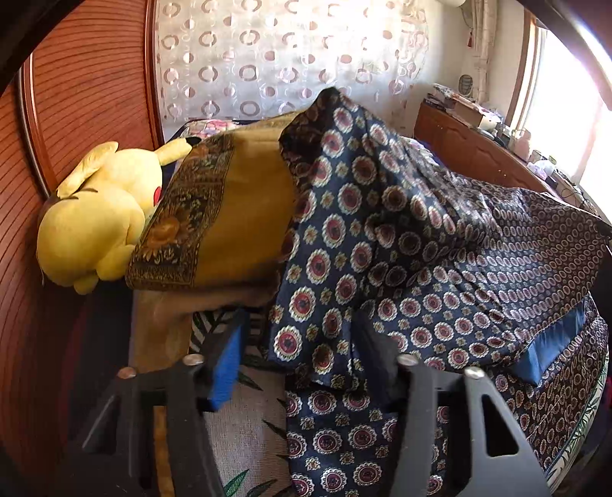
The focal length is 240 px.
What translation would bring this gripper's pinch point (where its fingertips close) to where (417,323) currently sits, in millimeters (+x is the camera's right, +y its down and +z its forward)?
(74, 6, 2)

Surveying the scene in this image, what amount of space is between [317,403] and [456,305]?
0.119 meters

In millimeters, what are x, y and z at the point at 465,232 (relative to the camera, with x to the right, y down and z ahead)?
(125, -20, 148)

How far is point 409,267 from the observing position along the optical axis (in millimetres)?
133

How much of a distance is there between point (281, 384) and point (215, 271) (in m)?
0.068

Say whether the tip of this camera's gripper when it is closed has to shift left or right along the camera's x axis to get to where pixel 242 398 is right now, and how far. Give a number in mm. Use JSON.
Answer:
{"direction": "left", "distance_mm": 28}

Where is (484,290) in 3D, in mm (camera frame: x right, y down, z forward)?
(155, 27, 154)

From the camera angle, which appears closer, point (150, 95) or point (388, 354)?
point (388, 354)

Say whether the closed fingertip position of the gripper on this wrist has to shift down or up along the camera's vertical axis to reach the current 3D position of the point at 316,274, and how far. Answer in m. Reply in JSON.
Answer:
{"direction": "up", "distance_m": 0.027}

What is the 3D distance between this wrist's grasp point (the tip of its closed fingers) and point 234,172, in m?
0.117

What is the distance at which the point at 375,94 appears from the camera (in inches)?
58.02

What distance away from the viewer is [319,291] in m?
0.107

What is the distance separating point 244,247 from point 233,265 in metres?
0.012

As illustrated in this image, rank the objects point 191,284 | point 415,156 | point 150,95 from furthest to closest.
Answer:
point 150,95 > point 415,156 > point 191,284

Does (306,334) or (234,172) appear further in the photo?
(234,172)

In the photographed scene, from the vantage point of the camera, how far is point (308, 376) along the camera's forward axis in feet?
0.342

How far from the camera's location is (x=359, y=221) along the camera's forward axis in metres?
0.116

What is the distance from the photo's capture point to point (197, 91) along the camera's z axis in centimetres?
131.4

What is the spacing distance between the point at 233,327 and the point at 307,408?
0.179 feet

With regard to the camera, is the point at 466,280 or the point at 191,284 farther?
the point at 466,280

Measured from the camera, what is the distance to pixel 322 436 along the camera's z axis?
91mm

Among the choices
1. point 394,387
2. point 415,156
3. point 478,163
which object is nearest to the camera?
point 394,387

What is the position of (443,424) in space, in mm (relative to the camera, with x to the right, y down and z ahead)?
(79, 92, 88)

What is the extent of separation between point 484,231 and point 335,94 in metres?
0.179

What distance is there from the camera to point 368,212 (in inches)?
4.62

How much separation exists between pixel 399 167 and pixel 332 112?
49mm

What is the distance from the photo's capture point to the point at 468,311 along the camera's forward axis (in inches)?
5.49
